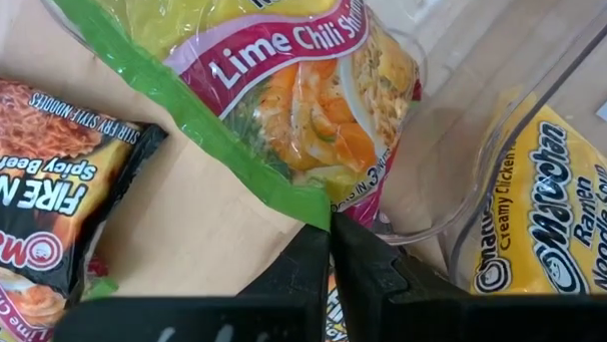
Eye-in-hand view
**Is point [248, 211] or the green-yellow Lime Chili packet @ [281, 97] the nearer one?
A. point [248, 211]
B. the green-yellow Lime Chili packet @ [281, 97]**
B

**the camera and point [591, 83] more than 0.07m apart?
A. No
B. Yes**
B

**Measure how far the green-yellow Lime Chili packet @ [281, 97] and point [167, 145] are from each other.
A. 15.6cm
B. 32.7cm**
A

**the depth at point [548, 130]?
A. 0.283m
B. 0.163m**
B

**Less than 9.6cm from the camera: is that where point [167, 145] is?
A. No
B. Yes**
A

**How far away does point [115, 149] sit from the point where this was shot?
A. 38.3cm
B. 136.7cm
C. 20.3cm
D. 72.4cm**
C

